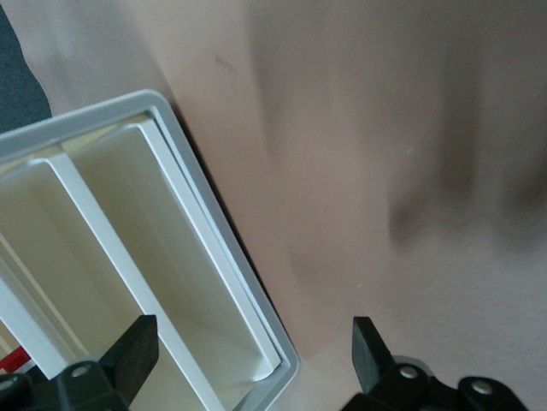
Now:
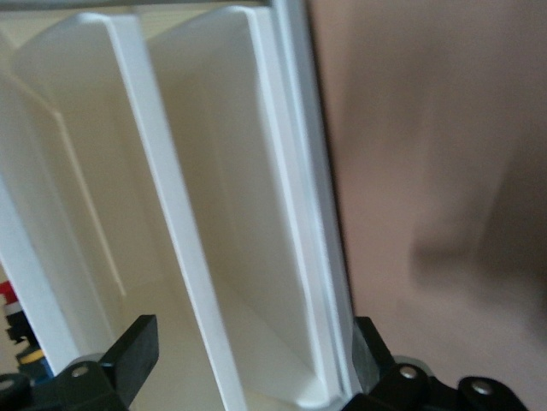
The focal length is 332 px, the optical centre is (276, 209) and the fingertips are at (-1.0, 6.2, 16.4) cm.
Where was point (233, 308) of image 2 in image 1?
[192, 333]
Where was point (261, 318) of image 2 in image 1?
[212, 331]
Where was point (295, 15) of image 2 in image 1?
[170, 120]
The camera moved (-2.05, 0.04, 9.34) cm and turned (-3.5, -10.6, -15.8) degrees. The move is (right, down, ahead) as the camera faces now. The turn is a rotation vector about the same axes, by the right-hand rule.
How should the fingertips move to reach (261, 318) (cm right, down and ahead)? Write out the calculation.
Match in image 1: (212, 331)
Lens distortion: small, but the parallax is too slight for a reliable depth
Depth ≈ 34.0 cm
Right of the camera = (x - centre x) × depth / focal length = (261 - 276) × 34.0 / 332 = -1.5 cm
Down from the camera = (y - centre y) × depth / focal length = (318 - 209) × 34.0 / 332 = 11.2 cm
Offset = (right, down, depth) - fingertips = (-1.5, 11.2, 34.0) - (-1.0, 6.2, 16.4) = (-0.5, 5.0, 17.6) cm
Between the fingers? no
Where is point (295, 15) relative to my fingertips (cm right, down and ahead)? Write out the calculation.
Match in image 1: (170, 120)
Lens distortion: small
Corrected for the turn = (170, 120) rotated by (3.5, 10.6, 15.8) degrees = (263, 84)
Shift in y = 84 - 15 = 69 px
Pixels from centre = 84 - 209 = -125 px
Depth = (focal length × move down - pixels from centre × move ahead) / shift = (332 × 0.04 - (-125) × 9.34) / 69 = (13.28 - (-1167.5)) / 69 = 1180.78 / 69 = 17.1 cm
Right of the camera = (x - centre x) × depth / focal length = (295 - 276) × 17.1 / 332 = 1.0 cm
Down from the camera = (y - centre y) × depth / focal length = (15 - 209) × 17.1 / 332 = -10.0 cm
Offset = (right, down, depth) - fingertips = (1.0, -10.0, 17.1) - (-1.0, 6.2, 16.4) = (2.0, -16.2, 0.7) cm
Between the fingers? no
